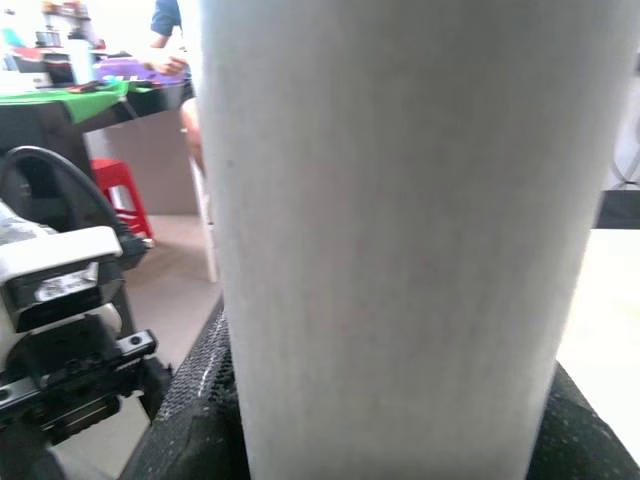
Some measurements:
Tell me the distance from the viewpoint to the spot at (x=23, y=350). roughly 7 inches
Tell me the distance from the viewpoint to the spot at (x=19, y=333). roughly 7 inches
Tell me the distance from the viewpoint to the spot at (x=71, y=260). roughly 7 inches
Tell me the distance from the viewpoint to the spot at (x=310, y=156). roughly 2 inches
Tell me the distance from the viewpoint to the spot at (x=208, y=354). roughly 3 inches
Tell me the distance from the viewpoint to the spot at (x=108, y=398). roughly 8 inches
